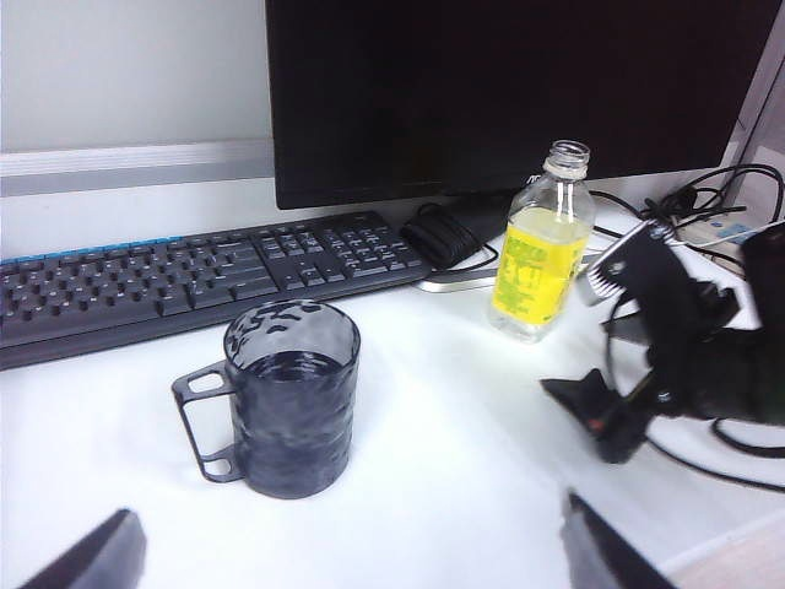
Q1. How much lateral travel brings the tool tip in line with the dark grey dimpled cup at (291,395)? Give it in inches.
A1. Maybe 2.0 in to the left.

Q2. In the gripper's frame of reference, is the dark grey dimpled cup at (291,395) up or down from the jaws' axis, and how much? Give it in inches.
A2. It's 4.2 in down.

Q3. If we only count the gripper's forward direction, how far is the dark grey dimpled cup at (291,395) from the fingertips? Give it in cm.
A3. Approximately 16.2 cm.

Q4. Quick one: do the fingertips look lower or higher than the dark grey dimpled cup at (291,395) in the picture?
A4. In the picture, the fingertips appear lower than the dark grey dimpled cup at (291,395).

